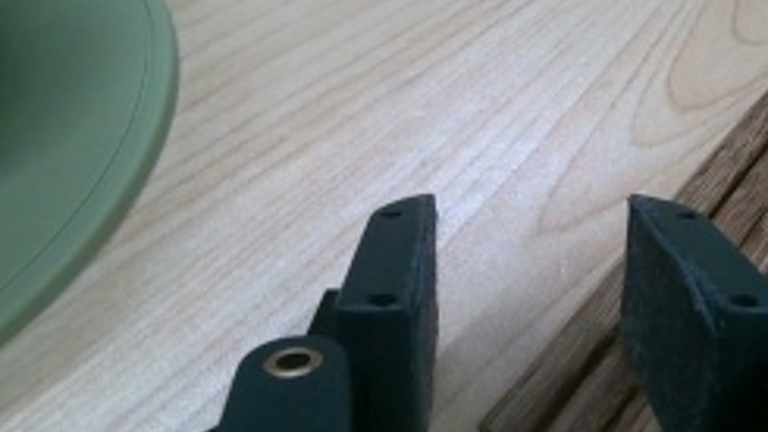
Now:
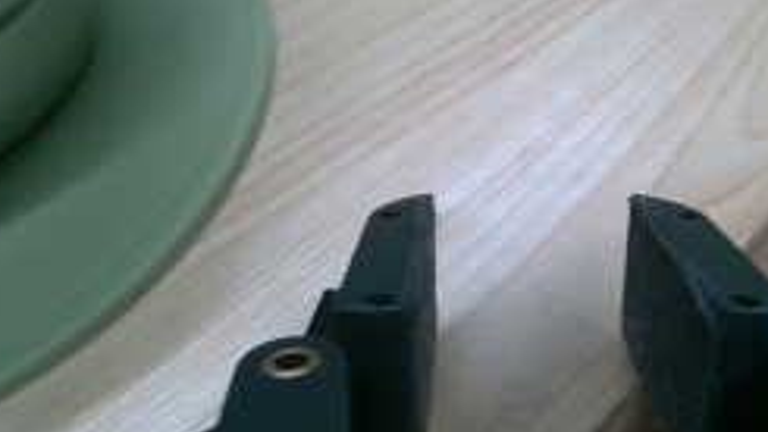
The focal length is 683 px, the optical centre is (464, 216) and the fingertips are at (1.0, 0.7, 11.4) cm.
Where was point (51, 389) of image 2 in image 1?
out of view
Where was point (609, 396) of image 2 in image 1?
[500, 394]
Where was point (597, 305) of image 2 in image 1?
[491, 309]
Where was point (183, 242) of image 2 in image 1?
[80, 260]
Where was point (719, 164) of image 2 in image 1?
[609, 172]
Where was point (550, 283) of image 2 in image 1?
[447, 290]
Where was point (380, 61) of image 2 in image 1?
[284, 78]
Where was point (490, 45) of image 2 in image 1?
[392, 62]
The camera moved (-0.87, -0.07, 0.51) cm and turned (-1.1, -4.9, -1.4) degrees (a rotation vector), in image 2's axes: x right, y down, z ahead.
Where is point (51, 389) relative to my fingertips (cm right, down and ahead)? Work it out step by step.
Match in image 1: out of view, so can't triangulate
Estimated depth ~ 11.2 cm
Right of the camera = (x - centre x) * depth / focal length = (51 - 464) * 11.2 / 683 = -6.8 cm
Down from the camera = (y - centre y) * depth / focal length = (389 - 216) * 11.2 / 683 = 2.8 cm
From the fingertips = (right, down, depth) - fingertips = (-6.8, 2.8, 11.2) - (1.0, 0.7, 11.4) = (-7.8, 2.1, -0.2) cm
Between the fingers? no
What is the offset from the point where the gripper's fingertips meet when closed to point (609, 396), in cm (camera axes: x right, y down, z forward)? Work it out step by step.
Match in image 1: (500, 394)
Lens distortion: small
With the camera's turn undone = (500, 394) rotated by (1.1, 4.9, 1.4) degrees = (554, 383)
Disparity in x = 554 - 609 = -55 px
Pixels from centre = 554 - 464 = 90 px
Depth = (focal length * move right - pixels from centre * move ahead) / disparity = (683 * (-0.87) - 90 * 0.51) / (-55) = (-594.21 - 45.9) / (-55) = -640.11 / (-55) = 11.6 cm
Right of the camera = (x - centre x) * depth / focal length = (609 - 464) * 11.6 / 683 = 2.5 cm
Down from the camera = (y - centre y) * depth / focal length = (396 - 216) * 11.6 / 683 = 3.1 cm
From the fingertips = (right, down, depth) - fingertips = (2.5, 3.1, 11.6) - (1.0, 0.7, 11.4) = (1.5, 2.4, 0.2) cm
Between the fingers? no
